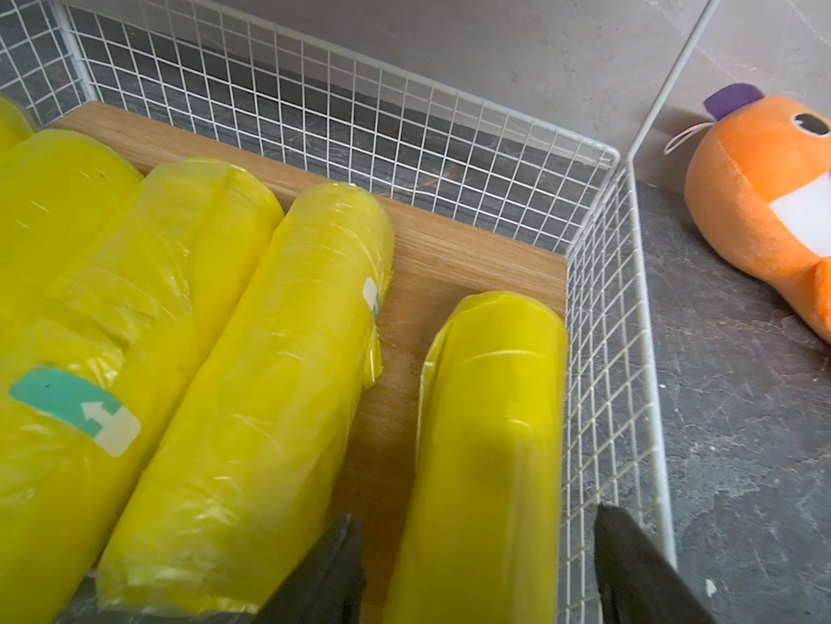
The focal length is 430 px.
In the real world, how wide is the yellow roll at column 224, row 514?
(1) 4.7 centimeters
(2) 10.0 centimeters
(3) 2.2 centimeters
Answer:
(1)
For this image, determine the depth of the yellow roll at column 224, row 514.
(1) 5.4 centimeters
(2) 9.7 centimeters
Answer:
(2)
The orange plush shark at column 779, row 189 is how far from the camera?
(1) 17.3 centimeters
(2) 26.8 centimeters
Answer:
(2)
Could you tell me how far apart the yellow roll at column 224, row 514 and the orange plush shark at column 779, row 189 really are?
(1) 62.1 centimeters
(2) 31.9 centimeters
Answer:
(2)
